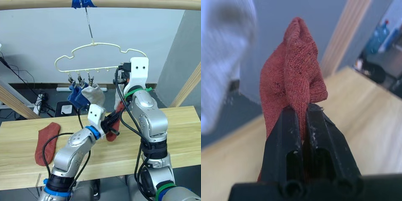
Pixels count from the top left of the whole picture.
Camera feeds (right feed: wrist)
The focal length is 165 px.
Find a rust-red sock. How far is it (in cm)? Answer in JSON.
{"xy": [294, 80], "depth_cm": 9.3}
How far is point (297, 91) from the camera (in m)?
0.091
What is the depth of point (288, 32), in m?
0.129
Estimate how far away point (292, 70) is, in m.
0.095
